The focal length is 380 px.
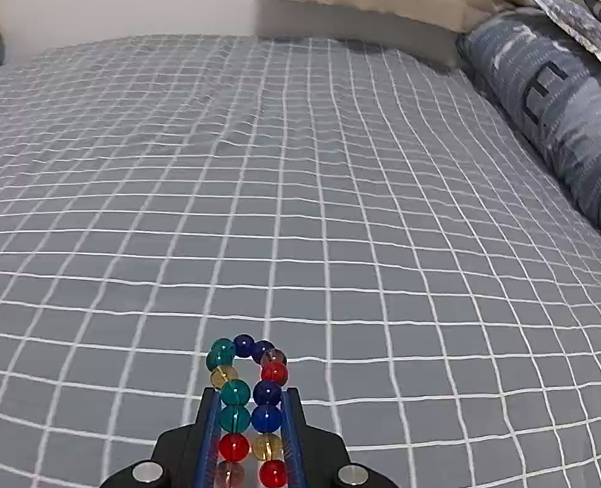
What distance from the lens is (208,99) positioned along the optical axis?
704mm

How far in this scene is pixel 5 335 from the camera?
244 mm

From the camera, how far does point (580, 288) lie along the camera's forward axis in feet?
1.307

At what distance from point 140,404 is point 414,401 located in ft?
0.644

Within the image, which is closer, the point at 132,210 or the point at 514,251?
the point at 132,210

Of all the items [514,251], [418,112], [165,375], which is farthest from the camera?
[418,112]

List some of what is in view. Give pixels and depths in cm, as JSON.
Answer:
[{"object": "grey checked bedsheet", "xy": [245, 184], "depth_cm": 46.9}]

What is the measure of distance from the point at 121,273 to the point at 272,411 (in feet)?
0.864

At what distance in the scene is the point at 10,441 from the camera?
0.178 m

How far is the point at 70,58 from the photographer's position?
831 millimetres

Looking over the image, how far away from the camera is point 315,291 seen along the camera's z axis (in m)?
0.334

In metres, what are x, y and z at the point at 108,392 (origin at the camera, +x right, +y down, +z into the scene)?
(-0.133, 0.101, 0.226)

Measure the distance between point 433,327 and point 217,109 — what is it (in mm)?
541

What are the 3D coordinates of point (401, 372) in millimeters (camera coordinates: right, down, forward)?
(80, 96, 275)

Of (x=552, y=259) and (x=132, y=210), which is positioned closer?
(x=132, y=210)

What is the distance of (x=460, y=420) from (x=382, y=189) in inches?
13.06

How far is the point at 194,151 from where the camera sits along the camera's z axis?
532 mm

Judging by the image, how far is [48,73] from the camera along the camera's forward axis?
0.779 m
